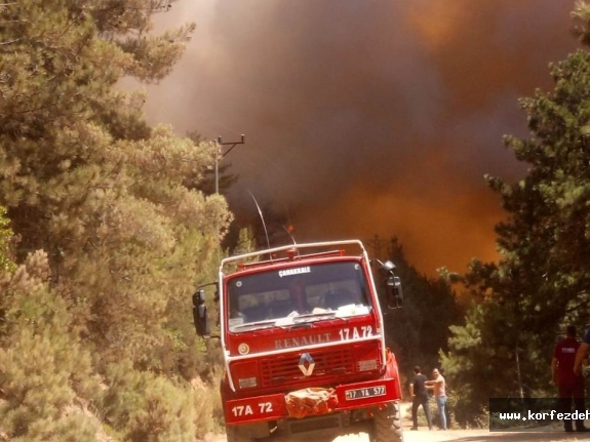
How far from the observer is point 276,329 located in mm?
11083

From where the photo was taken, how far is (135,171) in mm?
20248

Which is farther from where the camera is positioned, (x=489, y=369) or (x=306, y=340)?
(x=489, y=369)

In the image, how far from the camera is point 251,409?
10.7m

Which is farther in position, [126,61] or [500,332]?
[500,332]

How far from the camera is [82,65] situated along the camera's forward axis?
17.8m

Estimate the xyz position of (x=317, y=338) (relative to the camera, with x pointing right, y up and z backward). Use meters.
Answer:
(0.28, -1.49, -11.04)

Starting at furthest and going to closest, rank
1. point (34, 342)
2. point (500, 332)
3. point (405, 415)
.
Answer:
point (405, 415), point (500, 332), point (34, 342)

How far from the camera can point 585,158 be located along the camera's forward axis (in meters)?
25.0

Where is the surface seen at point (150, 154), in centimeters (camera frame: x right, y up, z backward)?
(-331, 153, -2012)

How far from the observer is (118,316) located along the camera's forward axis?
63.5 ft

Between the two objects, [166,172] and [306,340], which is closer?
[306,340]

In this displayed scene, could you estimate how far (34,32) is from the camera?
16611 millimetres

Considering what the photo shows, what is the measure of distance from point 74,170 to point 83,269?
2268mm

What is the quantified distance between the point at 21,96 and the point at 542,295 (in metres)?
18.8

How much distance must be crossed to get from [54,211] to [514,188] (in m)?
17.7

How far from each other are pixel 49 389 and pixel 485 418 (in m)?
21.5

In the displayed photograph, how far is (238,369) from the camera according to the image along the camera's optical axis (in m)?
11.1

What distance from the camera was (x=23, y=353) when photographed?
47.7ft

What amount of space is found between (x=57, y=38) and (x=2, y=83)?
1.72 meters

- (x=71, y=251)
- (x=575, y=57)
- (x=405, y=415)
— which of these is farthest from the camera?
(x=405, y=415)

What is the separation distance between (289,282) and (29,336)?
18.5 feet

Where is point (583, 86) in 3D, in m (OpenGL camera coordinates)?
(9.75, 4.55, -29.52)
